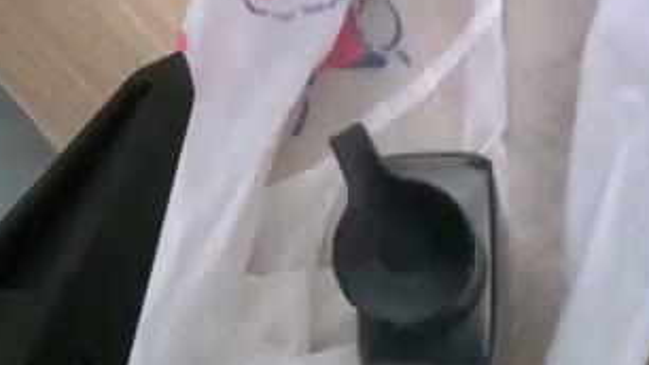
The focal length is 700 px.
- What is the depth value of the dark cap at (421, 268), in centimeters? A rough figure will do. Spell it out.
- Fifteen centimetres
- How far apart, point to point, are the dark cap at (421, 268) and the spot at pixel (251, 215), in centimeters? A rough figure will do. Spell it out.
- Ten centimetres
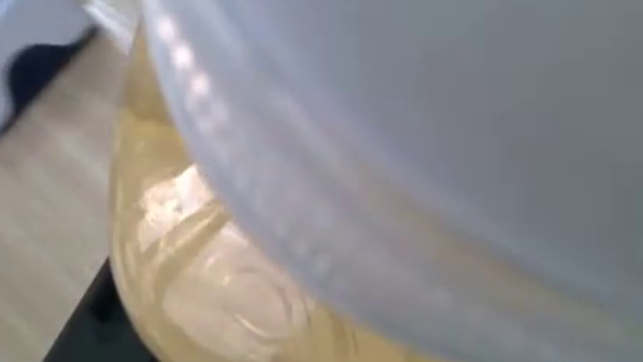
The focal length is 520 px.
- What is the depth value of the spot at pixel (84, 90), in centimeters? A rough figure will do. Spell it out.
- Thirty-three centimetres
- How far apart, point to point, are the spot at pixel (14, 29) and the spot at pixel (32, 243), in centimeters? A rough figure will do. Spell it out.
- Thirteen centimetres
